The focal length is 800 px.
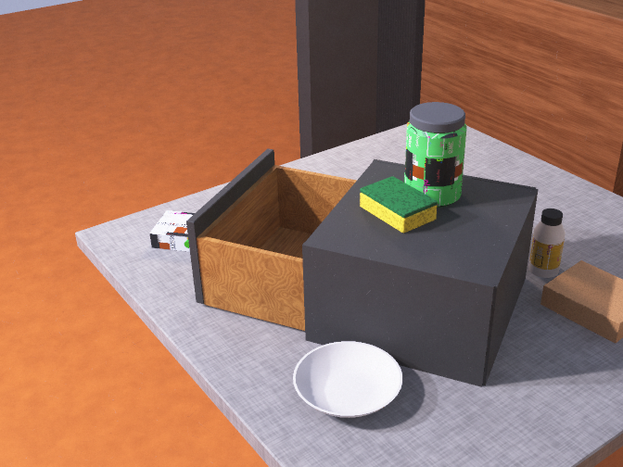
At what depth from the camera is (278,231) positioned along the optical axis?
1312 millimetres

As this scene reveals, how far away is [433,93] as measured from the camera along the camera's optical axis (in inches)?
103.35

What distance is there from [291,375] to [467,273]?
26.4cm

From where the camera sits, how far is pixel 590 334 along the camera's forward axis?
107.9 cm

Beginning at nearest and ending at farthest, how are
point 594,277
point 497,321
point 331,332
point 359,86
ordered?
point 497,321 → point 331,332 → point 594,277 → point 359,86

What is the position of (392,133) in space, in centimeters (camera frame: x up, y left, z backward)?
(20.7, -16.8, -165.0)

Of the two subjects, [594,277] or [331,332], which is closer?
[331,332]

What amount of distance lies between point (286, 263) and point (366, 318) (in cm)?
12.7

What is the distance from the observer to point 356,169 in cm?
151.7

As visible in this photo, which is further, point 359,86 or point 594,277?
point 359,86

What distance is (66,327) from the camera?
229.4cm

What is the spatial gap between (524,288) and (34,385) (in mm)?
1415

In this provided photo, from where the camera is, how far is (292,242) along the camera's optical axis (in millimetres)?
1282

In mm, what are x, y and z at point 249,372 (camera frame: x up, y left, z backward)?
(-180, 80, -1033)

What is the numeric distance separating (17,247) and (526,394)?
2.095 m

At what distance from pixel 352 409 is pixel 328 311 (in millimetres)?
137

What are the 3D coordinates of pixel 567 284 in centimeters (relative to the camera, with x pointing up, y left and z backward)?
(-7.3, -36.4, -112.1)

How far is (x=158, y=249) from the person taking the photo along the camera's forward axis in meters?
1.290

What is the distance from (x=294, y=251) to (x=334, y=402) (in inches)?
13.34

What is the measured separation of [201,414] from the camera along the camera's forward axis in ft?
6.502

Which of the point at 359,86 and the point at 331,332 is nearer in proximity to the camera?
the point at 331,332

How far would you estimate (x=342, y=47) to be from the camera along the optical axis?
2.459 m

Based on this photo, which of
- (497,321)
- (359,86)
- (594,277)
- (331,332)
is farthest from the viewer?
(359,86)
